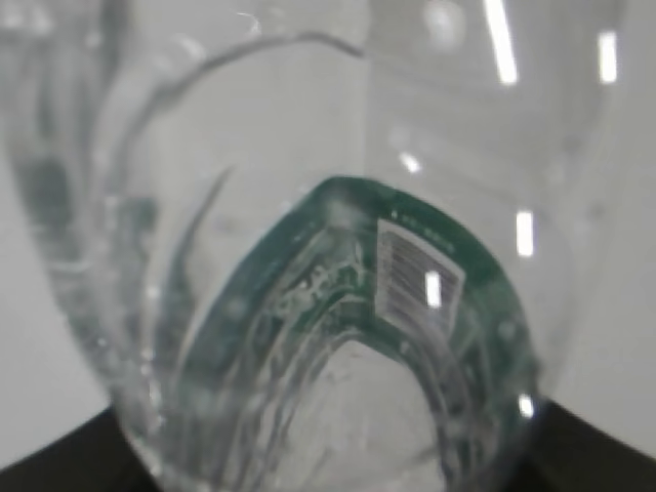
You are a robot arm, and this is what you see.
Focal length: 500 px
Prompt: Checking: how far is the spot at pixel x=3, y=438 from my camera right now?
A. 0.370 metres
B. 0.802 metres
C. 0.171 metres
D. 1.737 metres
Response: A. 0.370 metres

Prompt: What's the z-distance of the spot at pixel x=9, y=261 from the camera?
A. 0.748 metres
B. 0.354 metres
C. 0.167 metres
Response: B. 0.354 metres

Prompt: What depth would a depth sensor at the camera report for the spot at pixel x=36, y=413?
A. 0.760 metres
B. 0.530 metres
C. 0.258 metres
D. 0.370 metres
Response: D. 0.370 metres

